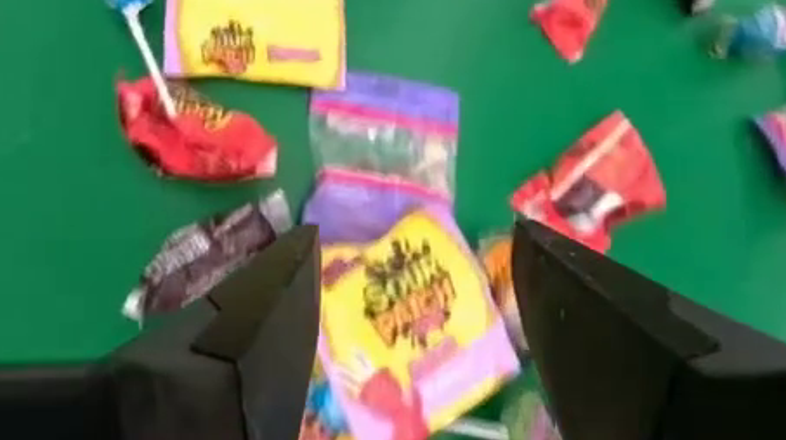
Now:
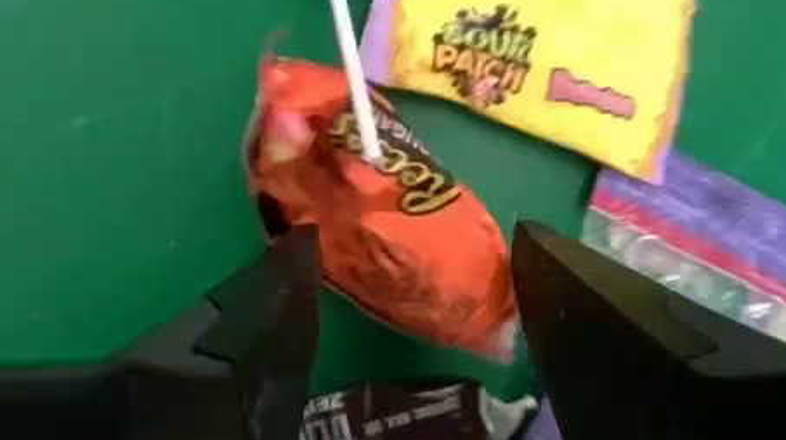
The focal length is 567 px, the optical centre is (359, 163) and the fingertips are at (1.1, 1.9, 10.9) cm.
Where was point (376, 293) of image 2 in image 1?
[200, 172]
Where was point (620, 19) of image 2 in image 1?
[299, 12]
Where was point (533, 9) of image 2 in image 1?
[249, 18]
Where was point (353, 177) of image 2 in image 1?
[177, 124]
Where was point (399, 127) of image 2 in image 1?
[195, 94]
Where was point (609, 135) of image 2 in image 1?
[310, 71]
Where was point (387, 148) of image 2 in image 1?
[188, 106]
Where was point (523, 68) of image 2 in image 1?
[252, 49]
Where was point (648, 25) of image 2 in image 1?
[316, 11]
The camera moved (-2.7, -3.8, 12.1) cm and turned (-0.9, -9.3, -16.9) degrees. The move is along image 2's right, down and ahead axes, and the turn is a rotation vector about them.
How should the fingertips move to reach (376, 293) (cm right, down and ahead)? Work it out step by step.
Same point in image 1: (200, 172)
Lens distortion: small
Without the rotation = (200, 172) rotated by (0.9, 9.3, 16.9) degrees = (300, 131)
Shift in y = 131 - 293 = -162 px
Pixels from centre = 131 - 163 = -32 px
Depth = (focal length * move down - pixels from centre * move ahead) / shift = (567 * (-3.8) - (-32) * 12.1) / (-162) = (-2154.6 - (-387.2)) / (-162) = -1767.4 / (-162) = 10.9 cm
Right of the camera = (x - centre x) * depth / focal length = (376 - 359) * 10.9 / 567 = 0.3 cm
Down from the camera = (y - centre y) * depth / focal length = (293 - 163) * 10.9 / 567 = 2.5 cm
Offset = (right, down, depth) - fingertips = (0.3, 2.5, 10.9) - (1.1, 1.9, 10.9) = (-0.8, 0.6, 0.0) cm
Between the fingers? yes
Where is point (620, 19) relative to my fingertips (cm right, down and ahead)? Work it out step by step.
Same point in image 1: (299, 12)
Lens distortion: small
Without the rotation = (299, 12) rotated by (0.9, 9.3, 16.9) degrees = (438, 5)
Shift in x = 438 - 620 = -182 px
Pixels from centre = 438 - 359 = 79 px
Depth = (focal length * move right - pixels from centre * move ahead) / shift = (567 * (-2.7) - 79 * 12.1) / (-182) = (-1530.9 - 955.9) / (-182) = -2486.8 / (-182) = 13.7 cm
Right of the camera = (x - centre x) * depth / focal length = (620 - 359) * 13.7 / 567 = 6.3 cm
Down from the camera = (y - centre y) * depth / focal length = (19 - 163) * 13.7 / 567 = -3.5 cm
Offset = (right, down, depth) - fingertips = (6.3, -3.5, 13.7) - (1.1, 1.9, 10.9) = (5.2, -5.4, 2.8) cm
Between the fingers? no
